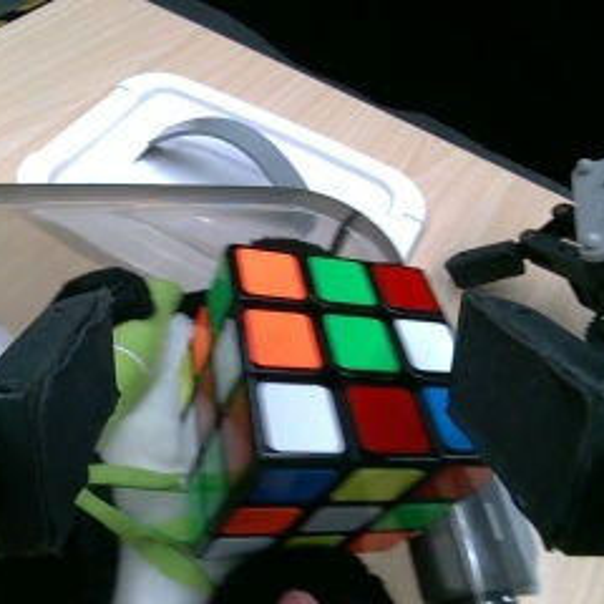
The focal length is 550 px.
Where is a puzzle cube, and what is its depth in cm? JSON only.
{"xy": [338, 461], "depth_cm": 11.5}
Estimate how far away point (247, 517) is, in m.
0.127
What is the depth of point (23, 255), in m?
0.191
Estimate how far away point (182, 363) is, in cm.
17.4
